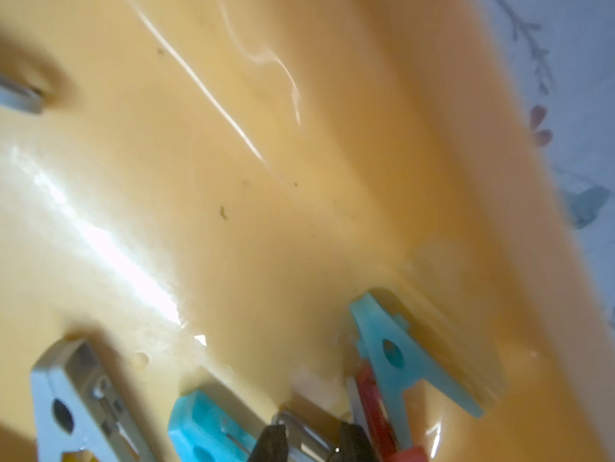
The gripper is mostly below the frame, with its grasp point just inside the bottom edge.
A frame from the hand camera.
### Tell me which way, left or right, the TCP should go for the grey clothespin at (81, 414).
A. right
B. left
B

